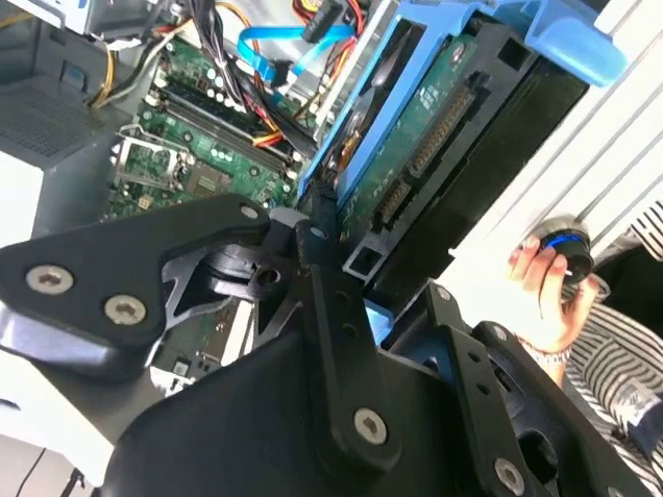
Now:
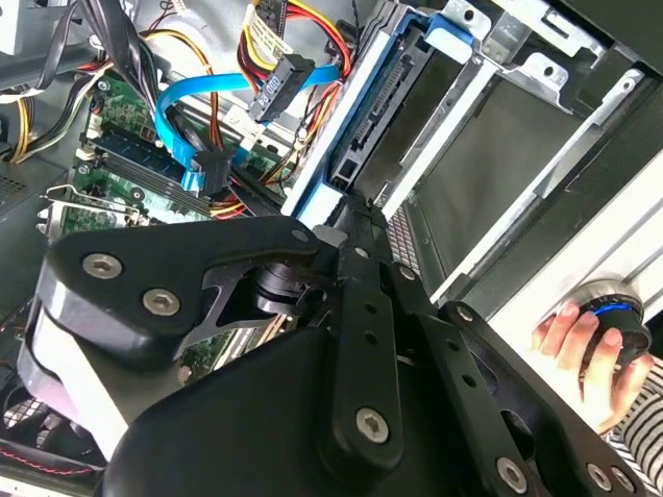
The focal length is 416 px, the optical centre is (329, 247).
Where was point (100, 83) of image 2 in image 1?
[168, 45]
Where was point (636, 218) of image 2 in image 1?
[582, 165]
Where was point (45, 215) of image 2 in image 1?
[117, 149]
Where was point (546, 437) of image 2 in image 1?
on the gripper
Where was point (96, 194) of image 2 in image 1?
[156, 134]
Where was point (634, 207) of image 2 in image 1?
[580, 156]
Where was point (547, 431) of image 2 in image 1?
on the gripper
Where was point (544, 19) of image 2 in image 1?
out of view
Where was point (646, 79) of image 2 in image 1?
hidden
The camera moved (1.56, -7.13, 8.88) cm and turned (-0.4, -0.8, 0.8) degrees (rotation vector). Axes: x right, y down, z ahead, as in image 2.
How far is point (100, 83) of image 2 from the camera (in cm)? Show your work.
In image 1: (168, 45)
Lens distortion: small
Without the rotation = (168, 45) rotated by (0.4, 0.8, -0.8) degrees = (171, 45)
Disparity in x = 171 − 100 = 71 px
Pixels from centre = 171 − 329 = -158 px
Depth = (focal length × move right − pixels from centre × move ahead) / disparity = (416 × 1.56 − (-158) × 8.88) / 71 = (648.96 − (-1403.04)) / 71 = 2052 / 71 = 28.9 cm
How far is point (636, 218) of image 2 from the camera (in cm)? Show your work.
In image 1: (582, 165)
Lens distortion: small
Without the rotation = (582, 165) rotated by (0.4, 0.8, -0.8) degrees = (589, 158)
Disparity in y = 158 − 218 = -60 px
Pixels from centre = 158 − 247 = -89 px
Depth = (focal length × move down − pixels from centre × move ahead) / disparity = (416 × (-7.13) − (-89) × 8.88) / (-60) = (-2966.08 − (-790.32)) / (-60) = -2175.76 / (-60) = 36.3 cm
